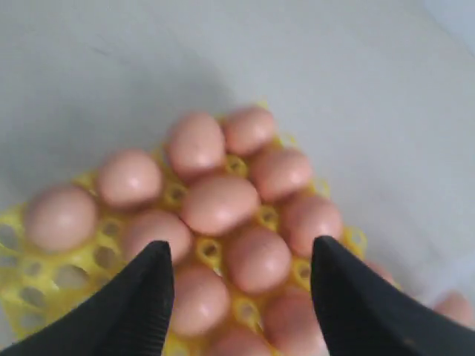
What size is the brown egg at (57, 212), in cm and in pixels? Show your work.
Real size ≈ 3.8 cm
Endpoints: (49, 189), (71, 247)
Size in the image = √((71 - 49)² + (247 - 189)²) = 62 px
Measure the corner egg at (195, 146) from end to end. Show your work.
Real size ≈ 4.2 cm
Endpoints: (182, 118), (207, 173)
Size in the image = √((207 - 182)² + (173 - 118)²) = 60 px
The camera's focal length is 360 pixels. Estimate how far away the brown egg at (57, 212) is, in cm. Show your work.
Depth = focal length · real size / size in the image = 360 · 3.8 / 62 = 22.1 cm
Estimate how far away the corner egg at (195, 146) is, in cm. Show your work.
Depth = focal length · real size / size in the image = 360 · 4.2 / 60 = 25.2 cm
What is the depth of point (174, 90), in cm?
34.4
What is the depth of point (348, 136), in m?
0.354
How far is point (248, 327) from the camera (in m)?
0.220
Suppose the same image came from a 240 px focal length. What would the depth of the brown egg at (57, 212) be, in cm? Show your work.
Depth = focal length · real size / size in the image = 240 · 3.8 / 62 = 14.7 cm
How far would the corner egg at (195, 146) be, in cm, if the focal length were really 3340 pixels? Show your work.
Depth = focal length · real size / size in the image = 3340 · 4.2 / 60 = 233.8 cm
